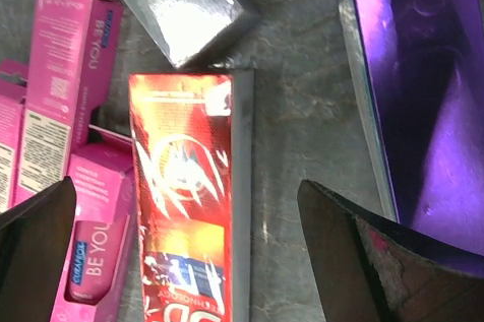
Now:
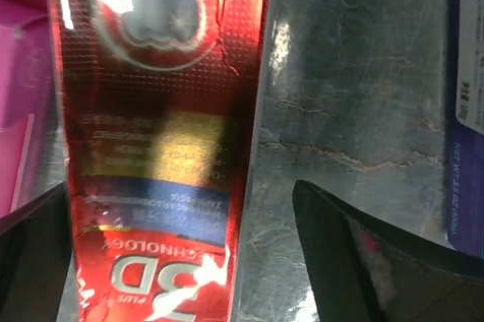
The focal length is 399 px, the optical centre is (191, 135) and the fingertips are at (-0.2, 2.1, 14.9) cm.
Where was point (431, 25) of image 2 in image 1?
[363, 171]
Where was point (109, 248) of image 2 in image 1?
[162, 297]
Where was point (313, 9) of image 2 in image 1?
[286, 160]
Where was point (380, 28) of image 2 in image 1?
[330, 172]
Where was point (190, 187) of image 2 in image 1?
[203, 263]
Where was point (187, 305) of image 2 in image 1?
out of view
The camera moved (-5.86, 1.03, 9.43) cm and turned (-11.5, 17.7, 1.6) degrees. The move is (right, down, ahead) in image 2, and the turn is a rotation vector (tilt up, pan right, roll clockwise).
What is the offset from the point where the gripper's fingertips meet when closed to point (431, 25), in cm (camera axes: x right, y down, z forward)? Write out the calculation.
In image 1: (363, 171)
Lens distortion: small
Without the rotation = (363, 171) rotated by (11.5, -17.7, -1.6) degrees = (230, 88)
Shift in x = 230 - 431 = -201 px
Pixels from centre = 230 - 191 = 39 px
Depth = (focal length * move right - pixels from centre * move ahead) / shift = (399 * (-5.86) - 39 * 9.43) / (-201) = (-2338.14 - 367.77) / (-201) = -2705.91 / (-201) = 13.5 cm
Right of the camera = (x - centre x) * depth / focal length = (431 - 191) * 13.5 / 399 = 8.1 cm
Down from the camera = (y - centre y) * depth / focal length = (25 - 135) * 13.5 / 399 = -3.7 cm
Offset = (right, down, depth) - fingertips = (8.1, -3.7, 13.5) - (-0.2, 2.1, 14.9) = (8.3, -5.8, -1.4) cm
If I closed now, would that point be between the fingertips? no
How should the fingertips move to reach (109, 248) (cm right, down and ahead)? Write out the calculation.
In image 1: (162, 297)
Lens distortion: small
Without the rotation = (162, 297) rotated by (11.5, -17.7, -1.6) degrees = (40, 219)
Shift in x = 40 - 109 = -69 px
Pixels from centre = 40 - 191 = -151 px
Depth = (focal length * move right - pixels from centre * move ahead) / shift = (399 * (-5.86) - (-151) * 9.43) / (-69) = (-2338.14 - (-1423.93)) / (-69) = -914.21 / (-69) = 13.2 cm
Right of the camera = (x - centre x) * depth / focal length = (109 - 191) * 13.2 / 399 = -2.7 cm
Down from the camera = (y - centre y) * depth / focal length = (248 - 135) * 13.2 / 399 = 3.7 cm
Offset = (right, down, depth) - fingertips = (-2.7, 3.7, 13.2) - (-0.2, 2.1, 14.9) = (-2.5, 1.6, -1.7) cm
If I closed now, would that point be between the fingertips? maybe
